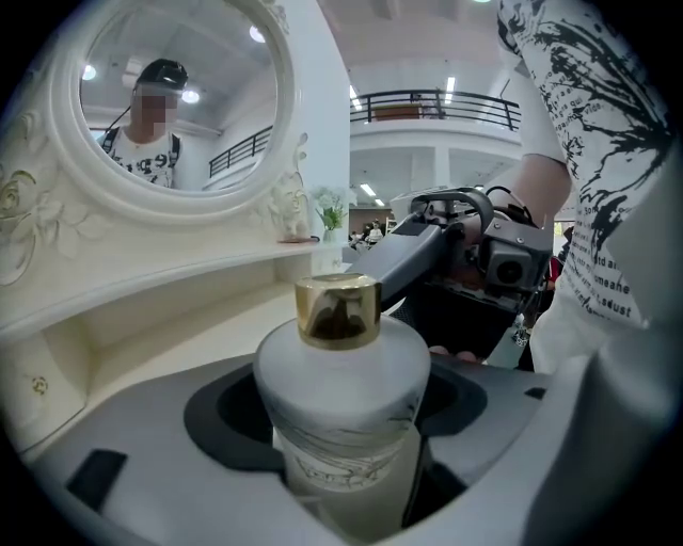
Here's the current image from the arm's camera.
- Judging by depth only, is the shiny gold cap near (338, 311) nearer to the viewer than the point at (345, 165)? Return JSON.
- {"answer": true}
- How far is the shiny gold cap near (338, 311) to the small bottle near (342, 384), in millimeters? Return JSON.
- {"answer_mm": 33}
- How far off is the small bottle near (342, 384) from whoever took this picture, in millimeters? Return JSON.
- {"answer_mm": 63}
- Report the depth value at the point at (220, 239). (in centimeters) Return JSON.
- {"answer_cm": 25.0}
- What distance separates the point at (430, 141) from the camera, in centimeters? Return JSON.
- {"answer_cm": 199.1}
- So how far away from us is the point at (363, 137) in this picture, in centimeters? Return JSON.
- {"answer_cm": 239.8}
